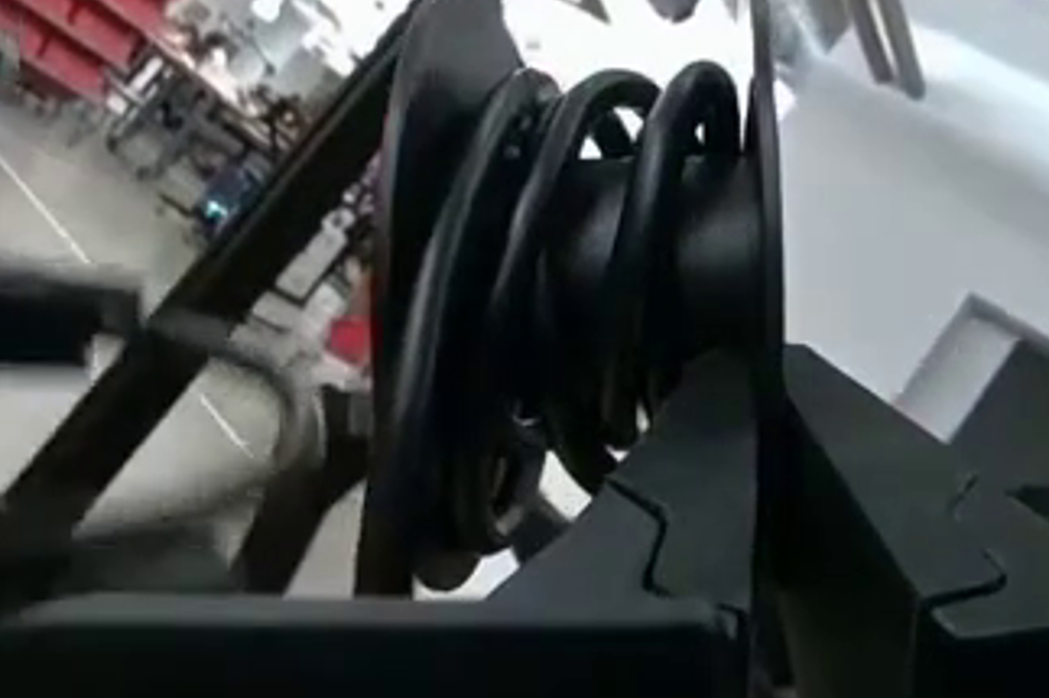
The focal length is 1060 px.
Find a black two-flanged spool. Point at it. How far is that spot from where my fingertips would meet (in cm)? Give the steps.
Where the fingertips would meet: at (747, 390), depth ~ 11.0 cm
Black two-flanged spool: at (573, 267), depth ~ 11.7 cm
Ahead = object depth - fingertip depth = 11.7 - 11.0 = 0.7 cm
Right of the fingertips ~ -1.9 cm
Down from the fingertips ~ -1.2 cm
Total distance = sqrt(ahead**2 + right**2 + down**2) = sqrt(0.7**2 + (-1.9)**2 + (-1.2)**2) = 2.4 cm
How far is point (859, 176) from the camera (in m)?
3.831
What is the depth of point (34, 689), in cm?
3.5
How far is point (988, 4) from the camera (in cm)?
388.2
